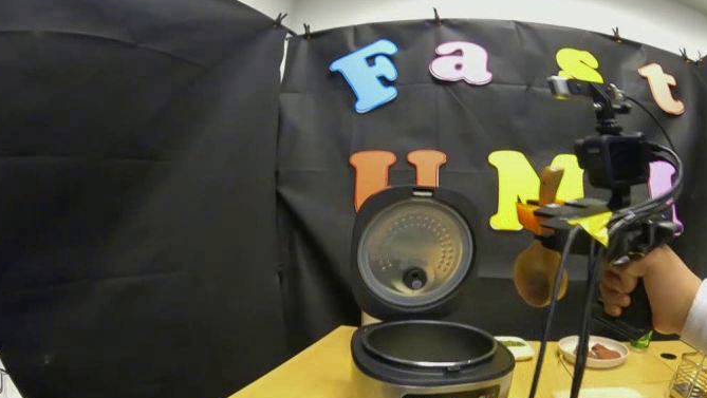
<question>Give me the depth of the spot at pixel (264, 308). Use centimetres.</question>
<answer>103.0 cm</answer>
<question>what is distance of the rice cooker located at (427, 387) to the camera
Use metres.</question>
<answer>0.305 m</answer>
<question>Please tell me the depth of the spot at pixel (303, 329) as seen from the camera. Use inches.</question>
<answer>42.4 in</answer>
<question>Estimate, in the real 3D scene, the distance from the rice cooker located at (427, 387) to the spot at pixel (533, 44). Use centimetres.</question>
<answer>133.4 cm</answer>
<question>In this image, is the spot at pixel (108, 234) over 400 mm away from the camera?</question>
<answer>yes</answer>
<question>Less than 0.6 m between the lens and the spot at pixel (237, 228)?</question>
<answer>no</answer>
